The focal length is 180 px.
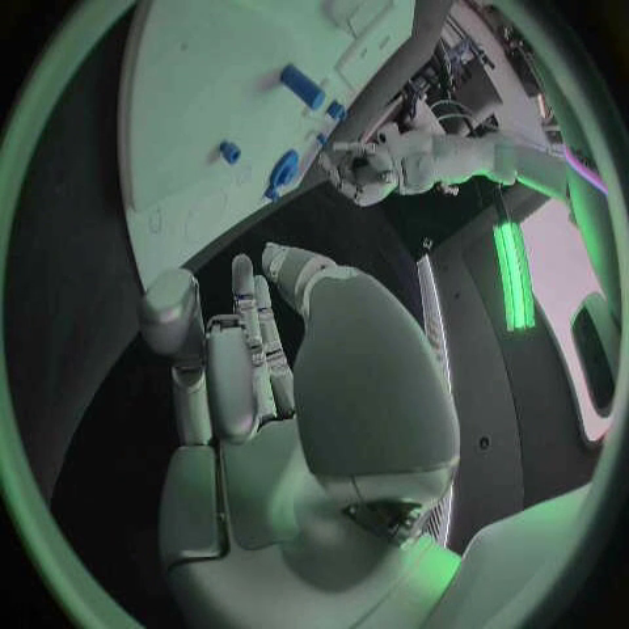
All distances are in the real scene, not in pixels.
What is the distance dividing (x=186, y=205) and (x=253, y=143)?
0.296 feet

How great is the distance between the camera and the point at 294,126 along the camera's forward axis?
18.8cm

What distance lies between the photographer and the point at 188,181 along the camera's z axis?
117 millimetres

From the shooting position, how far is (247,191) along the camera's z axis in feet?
0.740

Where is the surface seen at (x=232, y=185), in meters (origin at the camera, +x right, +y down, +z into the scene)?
(-0.097, -0.128, 0.184)

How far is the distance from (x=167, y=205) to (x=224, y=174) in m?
0.071

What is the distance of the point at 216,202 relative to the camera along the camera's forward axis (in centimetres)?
18.1

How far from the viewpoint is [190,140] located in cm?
8.9

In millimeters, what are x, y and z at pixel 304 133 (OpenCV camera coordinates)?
(-10, -229, 223)

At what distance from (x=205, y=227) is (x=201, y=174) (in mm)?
77

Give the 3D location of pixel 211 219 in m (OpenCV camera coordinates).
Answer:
(-0.128, -0.098, 0.195)

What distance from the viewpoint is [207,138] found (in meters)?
0.102

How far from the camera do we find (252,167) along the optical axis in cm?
18.9

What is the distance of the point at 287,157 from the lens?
237 mm

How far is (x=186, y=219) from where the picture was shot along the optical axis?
5.92 inches
